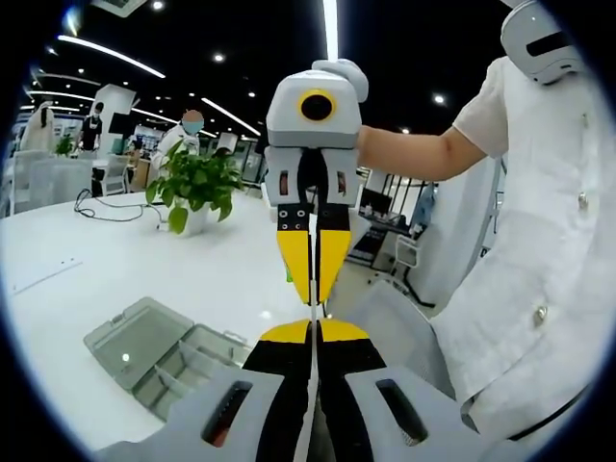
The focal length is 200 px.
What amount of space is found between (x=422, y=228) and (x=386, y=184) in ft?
8.053

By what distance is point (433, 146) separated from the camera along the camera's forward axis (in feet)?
0.884

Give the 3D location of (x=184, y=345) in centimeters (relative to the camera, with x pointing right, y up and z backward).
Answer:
(-16.5, -14.7, -19.1)

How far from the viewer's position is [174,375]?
0.166 meters

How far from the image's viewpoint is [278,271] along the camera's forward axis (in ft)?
1.899

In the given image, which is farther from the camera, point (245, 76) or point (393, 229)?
point (245, 76)

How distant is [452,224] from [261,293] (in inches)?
88.61

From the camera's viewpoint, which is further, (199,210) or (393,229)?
(393,229)

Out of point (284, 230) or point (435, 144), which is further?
point (435, 144)

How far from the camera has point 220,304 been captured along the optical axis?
356 mm

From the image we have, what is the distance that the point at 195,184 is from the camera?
0.546m

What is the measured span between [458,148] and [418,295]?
241.2 centimetres

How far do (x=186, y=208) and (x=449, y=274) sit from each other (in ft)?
7.357

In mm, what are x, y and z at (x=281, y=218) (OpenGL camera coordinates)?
(-21, 7, -134)

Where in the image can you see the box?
(145, 351)

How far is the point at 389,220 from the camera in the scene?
310.2cm

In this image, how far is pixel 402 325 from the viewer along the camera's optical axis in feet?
0.792

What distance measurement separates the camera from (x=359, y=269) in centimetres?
280.5
